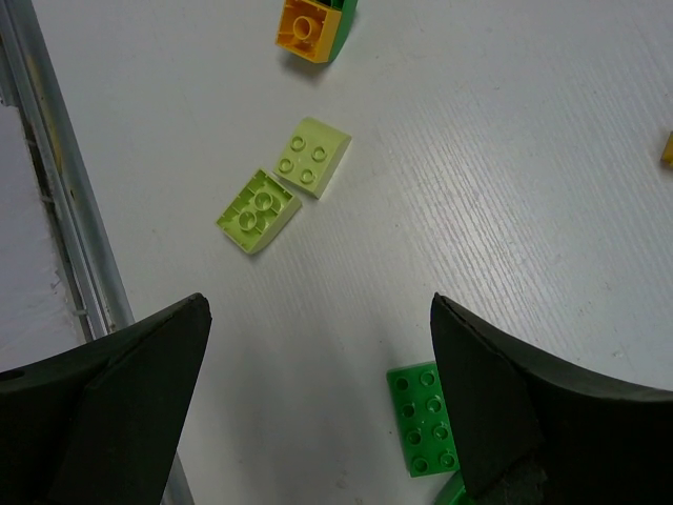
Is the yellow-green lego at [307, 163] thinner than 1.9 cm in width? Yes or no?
no

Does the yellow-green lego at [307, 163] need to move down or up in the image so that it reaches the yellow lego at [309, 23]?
up

